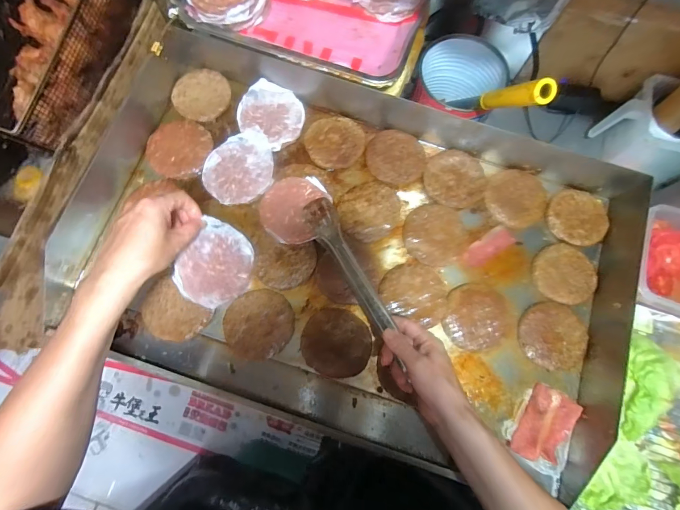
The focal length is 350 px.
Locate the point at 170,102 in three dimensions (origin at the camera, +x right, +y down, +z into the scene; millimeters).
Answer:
(-268, -241, 561)

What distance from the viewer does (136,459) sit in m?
1.152

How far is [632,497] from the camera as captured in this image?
54.7 centimetres

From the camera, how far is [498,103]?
1.608ft

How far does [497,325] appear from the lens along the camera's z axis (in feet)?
1.626

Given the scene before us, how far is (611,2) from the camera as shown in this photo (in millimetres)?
555

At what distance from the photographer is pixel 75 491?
1.117m

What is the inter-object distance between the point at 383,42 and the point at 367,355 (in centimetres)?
45.5

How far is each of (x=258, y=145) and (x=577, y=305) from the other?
1.734 ft

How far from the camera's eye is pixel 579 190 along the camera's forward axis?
55.1 centimetres

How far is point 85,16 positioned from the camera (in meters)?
0.537

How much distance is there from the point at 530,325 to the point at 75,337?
54.4cm

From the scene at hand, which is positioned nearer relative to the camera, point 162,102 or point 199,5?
point 199,5

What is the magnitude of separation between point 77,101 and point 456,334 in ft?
2.139

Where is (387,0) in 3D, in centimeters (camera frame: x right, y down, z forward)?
(6.7, -35.7, 49.8)

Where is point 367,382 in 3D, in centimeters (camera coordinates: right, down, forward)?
(3.8, 17.8, 48.3)

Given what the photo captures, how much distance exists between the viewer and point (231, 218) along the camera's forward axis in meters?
0.535

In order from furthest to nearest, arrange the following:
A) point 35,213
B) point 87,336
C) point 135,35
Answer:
point 135,35
point 35,213
point 87,336

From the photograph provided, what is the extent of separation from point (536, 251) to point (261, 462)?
1.138m

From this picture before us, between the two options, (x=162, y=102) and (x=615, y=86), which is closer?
(x=162, y=102)

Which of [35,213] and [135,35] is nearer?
[35,213]

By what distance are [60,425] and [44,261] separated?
0.227 m

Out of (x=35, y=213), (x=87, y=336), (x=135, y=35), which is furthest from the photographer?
(x=135, y=35)
